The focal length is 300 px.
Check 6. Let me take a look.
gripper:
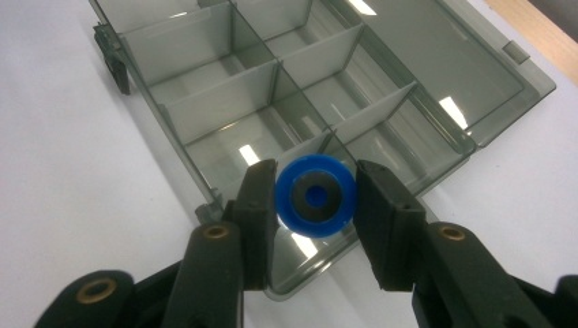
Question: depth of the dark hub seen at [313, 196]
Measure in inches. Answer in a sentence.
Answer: The camera's distance to the dark hub seen at [313, 196] comes out to 3.5 in.

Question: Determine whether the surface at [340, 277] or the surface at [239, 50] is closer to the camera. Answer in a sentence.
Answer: Checking the surface at [340, 277] against the surface at [239, 50], the one with less depth is the surface at [340, 277].

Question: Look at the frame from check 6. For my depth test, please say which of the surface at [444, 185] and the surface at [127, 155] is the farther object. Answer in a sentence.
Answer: Comparing the surface at [127, 155] and the surface at [444, 185], the more distant object is the surface at [444, 185].

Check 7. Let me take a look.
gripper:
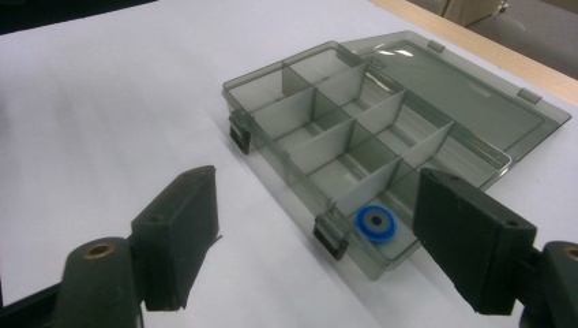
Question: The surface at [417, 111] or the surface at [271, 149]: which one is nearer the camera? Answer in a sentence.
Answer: Between the surface at [417, 111] and the surface at [271, 149], the one closer to the camera is the surface at [271, 149].

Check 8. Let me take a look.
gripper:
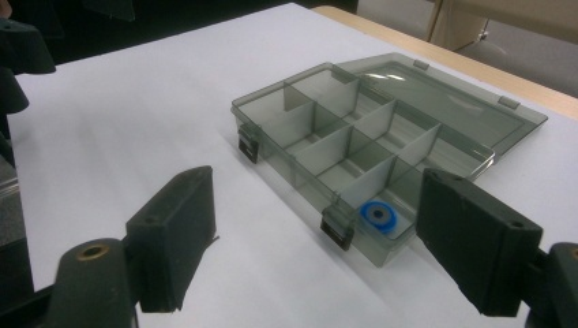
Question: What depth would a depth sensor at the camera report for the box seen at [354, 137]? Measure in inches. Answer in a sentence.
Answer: The camera is separated from the box seen at [354, 137] by 10.3 in.

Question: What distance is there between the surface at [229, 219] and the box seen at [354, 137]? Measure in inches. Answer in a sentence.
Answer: Measured in 3D, the distance from the surface at [229, 219] to the box seen at [354, 137] is 5.0 in.

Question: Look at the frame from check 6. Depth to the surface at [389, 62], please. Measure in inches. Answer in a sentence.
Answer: The camera's distance to the surface at [389, 62] comes out to 7.0 in.

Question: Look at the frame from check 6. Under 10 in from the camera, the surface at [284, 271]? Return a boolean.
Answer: True

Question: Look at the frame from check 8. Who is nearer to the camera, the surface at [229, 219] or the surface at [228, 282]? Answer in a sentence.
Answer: Of the surface at [229, 219] and the surface at [228, 282], the lower depth value goes to the surface at [228, 282].

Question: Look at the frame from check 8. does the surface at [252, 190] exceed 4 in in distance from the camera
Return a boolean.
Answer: True

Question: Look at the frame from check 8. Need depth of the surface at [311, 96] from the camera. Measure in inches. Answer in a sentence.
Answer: The camera sees the surface at [311, 96] at a depth of 13.6 in.

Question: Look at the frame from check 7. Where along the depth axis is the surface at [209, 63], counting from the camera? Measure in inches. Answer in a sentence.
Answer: Measured from the camera, the surface at [209, 63] is 13.6 in away.

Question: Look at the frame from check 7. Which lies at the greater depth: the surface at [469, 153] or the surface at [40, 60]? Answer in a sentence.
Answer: Of the surface at [469, 153] and the surface at [40, 60], the more distant from the viewpoint is the surface at [40, 60].

